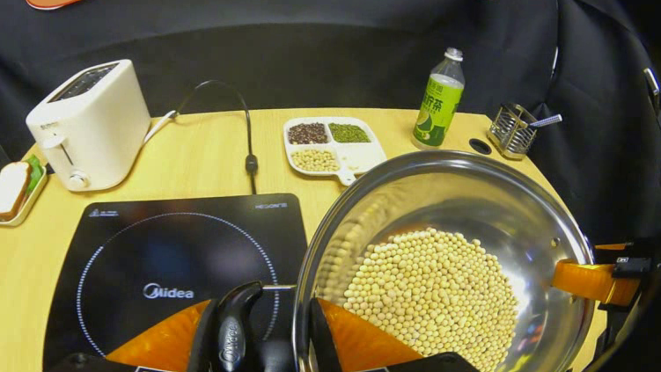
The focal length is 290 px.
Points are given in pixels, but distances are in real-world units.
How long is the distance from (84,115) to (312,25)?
465mm

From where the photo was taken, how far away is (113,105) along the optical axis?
29.8cm

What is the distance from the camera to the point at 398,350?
8.6 cm

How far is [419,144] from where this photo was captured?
18.98 inches

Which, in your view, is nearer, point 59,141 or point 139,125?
point 59,141

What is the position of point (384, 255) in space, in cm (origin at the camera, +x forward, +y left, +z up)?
(21.2, -4.4, -6.1)

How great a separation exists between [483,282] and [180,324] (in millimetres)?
228

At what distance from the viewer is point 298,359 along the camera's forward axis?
0.101m

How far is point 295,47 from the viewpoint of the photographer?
20.37 inches

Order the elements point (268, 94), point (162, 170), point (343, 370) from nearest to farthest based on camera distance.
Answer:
point (343, 370) < point (162, 170) < point (268, 94)

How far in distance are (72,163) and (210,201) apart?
0.222 metres

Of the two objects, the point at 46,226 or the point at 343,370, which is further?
the point at 46,226

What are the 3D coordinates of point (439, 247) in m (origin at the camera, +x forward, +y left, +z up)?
(0.224, -0.095, -0.058)

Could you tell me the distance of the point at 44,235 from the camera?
0.774 feet

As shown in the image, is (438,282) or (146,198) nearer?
(438,282)

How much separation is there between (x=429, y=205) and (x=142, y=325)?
26.8 centimetres

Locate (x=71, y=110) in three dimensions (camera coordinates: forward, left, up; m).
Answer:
(0.220, 0.304, 0.108)

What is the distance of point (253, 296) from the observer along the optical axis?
132mm

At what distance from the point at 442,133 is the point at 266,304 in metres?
0.407

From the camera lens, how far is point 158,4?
360 millimetres

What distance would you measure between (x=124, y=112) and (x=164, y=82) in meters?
0.190

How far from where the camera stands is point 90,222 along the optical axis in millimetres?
229

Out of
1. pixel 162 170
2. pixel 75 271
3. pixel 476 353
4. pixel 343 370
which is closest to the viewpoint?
pixel 343 370
